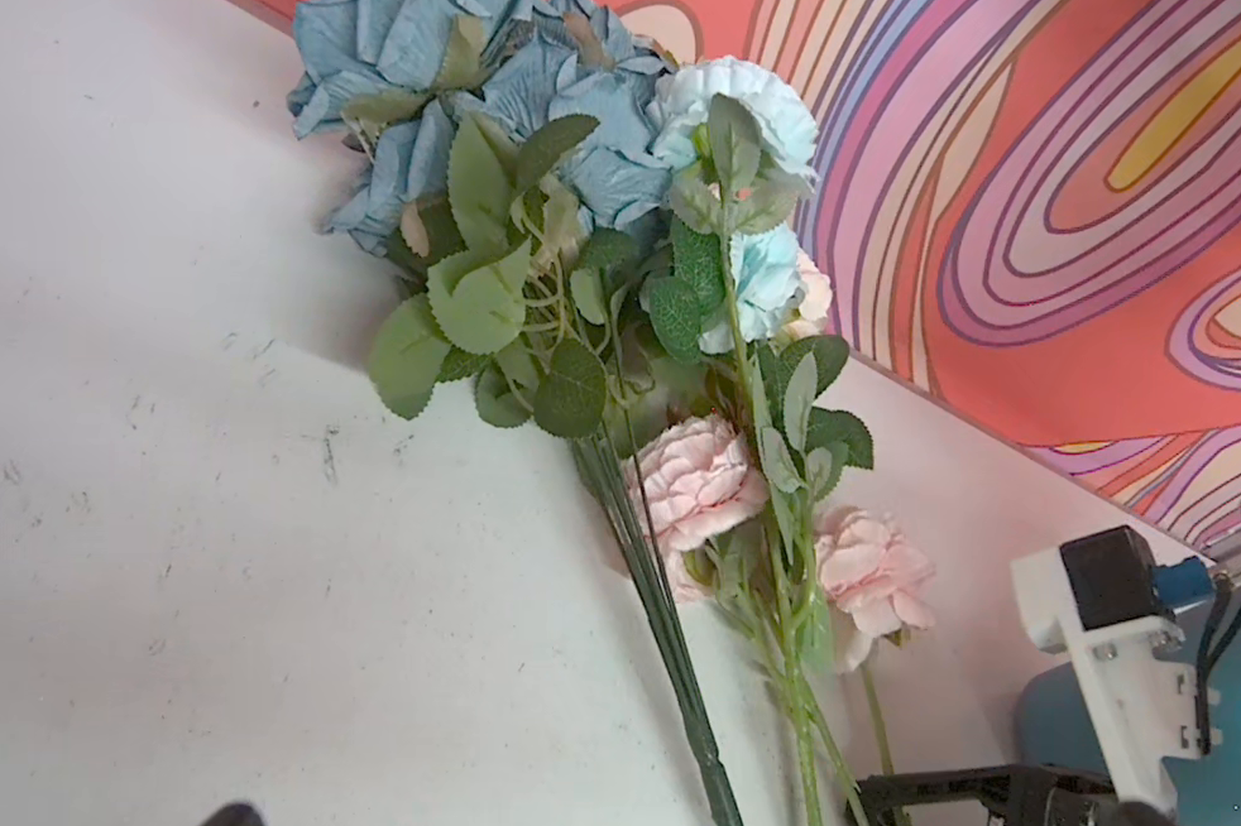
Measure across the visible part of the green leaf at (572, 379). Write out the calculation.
Physical span ≈ 3.4 cm
Opposite edges: (561, 437), (580, 343)
Apparent span = sqrt((580 - 561)^2 + (437 - 343)^2) = 96 px
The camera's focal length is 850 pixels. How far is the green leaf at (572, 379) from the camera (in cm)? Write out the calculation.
Depth = focal length * physical span / apparent span = 850 * 3.4 / 96 = 30.1 cm
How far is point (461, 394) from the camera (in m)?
0.345
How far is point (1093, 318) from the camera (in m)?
0.631
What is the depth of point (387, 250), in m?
0.342
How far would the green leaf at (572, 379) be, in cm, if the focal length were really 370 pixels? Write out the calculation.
Depth = focal length * physical span / apparent span = 370 * 3.4 / 96 = 13.1 cm
